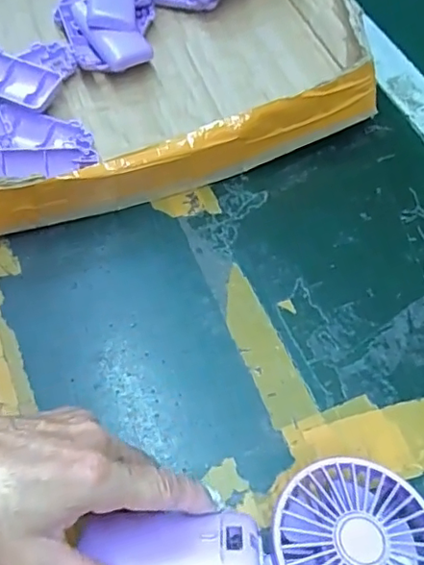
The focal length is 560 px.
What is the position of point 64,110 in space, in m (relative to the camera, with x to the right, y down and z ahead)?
(-0.136, -0.158, 0.498)

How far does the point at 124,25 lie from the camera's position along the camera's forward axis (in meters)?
0.499

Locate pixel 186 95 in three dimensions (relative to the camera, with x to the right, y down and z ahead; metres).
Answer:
(-0.026, -0.172, 0.505)

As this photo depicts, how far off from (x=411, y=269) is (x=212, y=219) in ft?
0.504

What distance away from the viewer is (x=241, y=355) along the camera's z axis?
396 mm

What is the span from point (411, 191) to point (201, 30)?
10.59 inches

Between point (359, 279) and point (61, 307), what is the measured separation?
22.2 centimetres

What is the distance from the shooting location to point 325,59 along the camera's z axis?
0.513 meters

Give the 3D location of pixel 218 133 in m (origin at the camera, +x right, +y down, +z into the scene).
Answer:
(0.003, -0.112, 0.412)

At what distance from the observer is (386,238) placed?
17.61 inches

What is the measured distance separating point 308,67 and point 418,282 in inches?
8.80

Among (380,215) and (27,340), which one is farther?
(380,215)

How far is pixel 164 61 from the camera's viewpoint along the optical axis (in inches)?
20.92

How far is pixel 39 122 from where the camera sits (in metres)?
0.474

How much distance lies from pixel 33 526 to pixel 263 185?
1.032 feet

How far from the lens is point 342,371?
0.393m

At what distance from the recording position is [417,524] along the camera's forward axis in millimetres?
310

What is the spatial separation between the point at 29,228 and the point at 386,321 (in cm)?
27.7

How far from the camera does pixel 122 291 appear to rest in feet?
1.368
